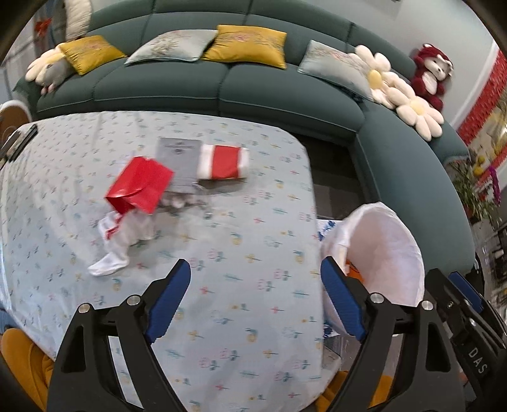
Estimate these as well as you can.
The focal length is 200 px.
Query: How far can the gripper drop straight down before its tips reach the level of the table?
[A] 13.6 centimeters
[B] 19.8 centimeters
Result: A
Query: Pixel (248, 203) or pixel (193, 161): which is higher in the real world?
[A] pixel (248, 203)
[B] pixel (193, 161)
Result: B
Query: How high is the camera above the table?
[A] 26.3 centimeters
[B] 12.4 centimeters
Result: A
